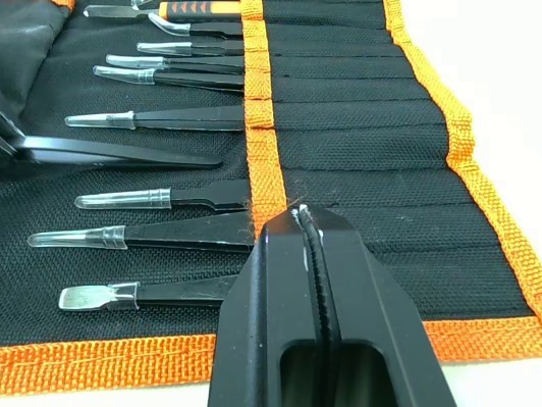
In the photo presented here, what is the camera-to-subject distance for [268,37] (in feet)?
0.597

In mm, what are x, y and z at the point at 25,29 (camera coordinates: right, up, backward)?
(-109, 78, -171)

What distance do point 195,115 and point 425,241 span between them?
9.1 centimetres

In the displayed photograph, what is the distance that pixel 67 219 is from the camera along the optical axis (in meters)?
0.119

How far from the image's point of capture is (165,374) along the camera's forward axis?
0.093 meters

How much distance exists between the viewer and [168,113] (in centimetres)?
15.0

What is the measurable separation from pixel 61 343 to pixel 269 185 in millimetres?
71

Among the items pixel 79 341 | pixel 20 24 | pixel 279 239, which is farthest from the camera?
pixel 20 24

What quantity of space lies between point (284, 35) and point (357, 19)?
4.3 centimetres

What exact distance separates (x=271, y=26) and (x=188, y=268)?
0.132 m

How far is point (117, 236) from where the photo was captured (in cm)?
11.2

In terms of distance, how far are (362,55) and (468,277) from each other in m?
0.112

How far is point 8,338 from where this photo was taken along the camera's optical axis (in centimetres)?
9.7

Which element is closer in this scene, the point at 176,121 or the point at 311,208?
the point at 311,208

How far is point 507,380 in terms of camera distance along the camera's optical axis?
9.5 centimetres

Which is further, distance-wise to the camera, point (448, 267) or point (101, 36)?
point (101, 36)

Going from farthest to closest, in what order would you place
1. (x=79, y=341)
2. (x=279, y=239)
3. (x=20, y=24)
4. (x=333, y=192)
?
(x=20, y=24)
(x=333, y=192)
(x=79, y=341)
(x=279, y=239)

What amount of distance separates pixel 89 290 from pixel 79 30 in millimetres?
143

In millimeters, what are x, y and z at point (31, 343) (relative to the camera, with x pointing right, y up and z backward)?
(-59, -34, -96)

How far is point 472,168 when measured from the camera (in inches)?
5.36

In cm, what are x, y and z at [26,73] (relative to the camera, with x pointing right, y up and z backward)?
(-10.1, 5.3, -15.9)

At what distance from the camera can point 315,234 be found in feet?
0.249

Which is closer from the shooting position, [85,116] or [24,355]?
[24,355]
